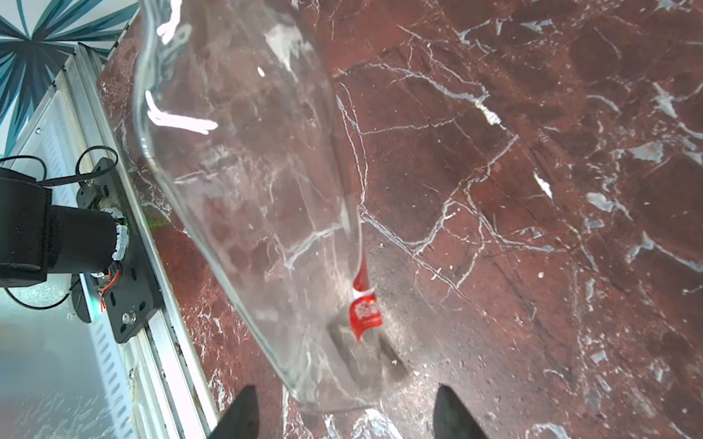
proximity winner the point at (30,117) vs the point at (334,104): the point at (334,104)
less depth (the point at (395,189) vs the point at (113,348)): the point at (395,189)
the point at (77,48) depth from viewpoint: 20.2 in
farther of the point at (616,199) and the point at (439,15): the point at (439,15)
distance from the point at (334,104) to the point at (616,199): 7.6 in
the point at (113,348) → the point at (395,189) length: 13.6 in
